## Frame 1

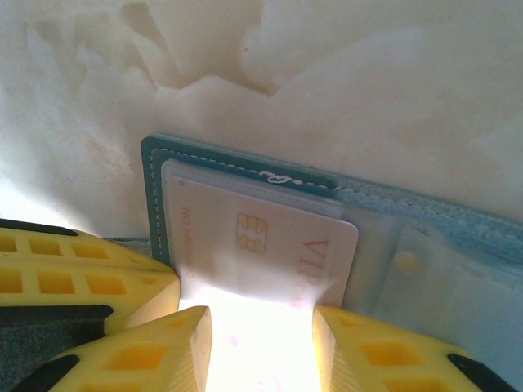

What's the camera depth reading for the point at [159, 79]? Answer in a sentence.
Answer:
The camera is 8.7 centimetres from the point at [159, 79].
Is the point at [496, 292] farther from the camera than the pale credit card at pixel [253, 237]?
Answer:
no
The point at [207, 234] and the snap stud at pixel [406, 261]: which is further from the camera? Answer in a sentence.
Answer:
That would be the point at [207, 234].
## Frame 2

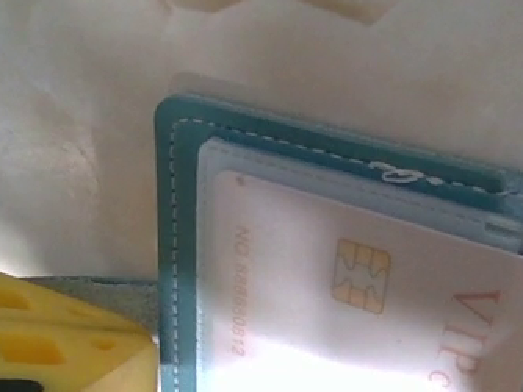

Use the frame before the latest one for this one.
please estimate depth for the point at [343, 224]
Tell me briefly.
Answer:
Roughly 7.7 centimetres from the viewpoint.
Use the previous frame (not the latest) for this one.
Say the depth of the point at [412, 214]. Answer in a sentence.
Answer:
It's about 7.1 centimetres away.
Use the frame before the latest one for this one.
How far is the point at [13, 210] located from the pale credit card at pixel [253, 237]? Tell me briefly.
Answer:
Looks like 13.7 centimetres.
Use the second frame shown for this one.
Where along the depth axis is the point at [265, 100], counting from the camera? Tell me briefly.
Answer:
10.0 centimetres, roughly.
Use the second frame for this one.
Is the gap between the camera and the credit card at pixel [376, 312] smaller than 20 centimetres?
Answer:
yes
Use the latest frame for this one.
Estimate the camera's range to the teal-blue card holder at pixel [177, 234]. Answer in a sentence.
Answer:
It's 11.5 centimetres away.
